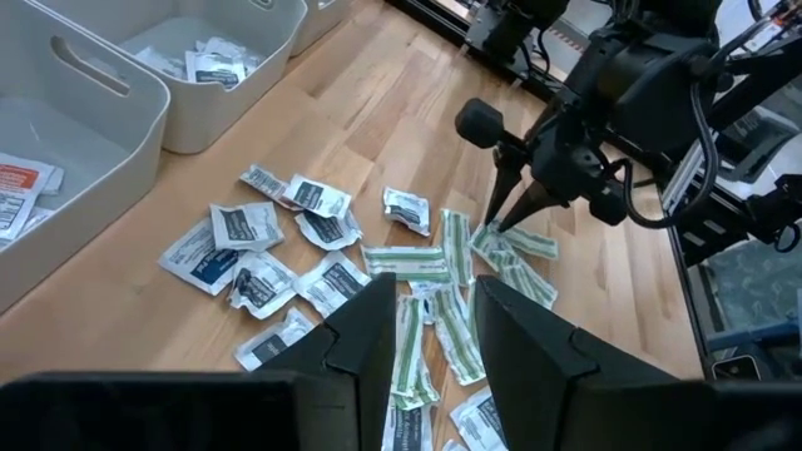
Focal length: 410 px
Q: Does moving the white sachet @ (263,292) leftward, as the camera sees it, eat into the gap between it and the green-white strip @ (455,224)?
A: no
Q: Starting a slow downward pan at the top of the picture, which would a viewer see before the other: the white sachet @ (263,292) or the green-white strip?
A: the green-white strip
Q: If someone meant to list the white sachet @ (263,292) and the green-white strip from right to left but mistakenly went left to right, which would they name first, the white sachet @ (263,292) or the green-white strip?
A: the white sachet
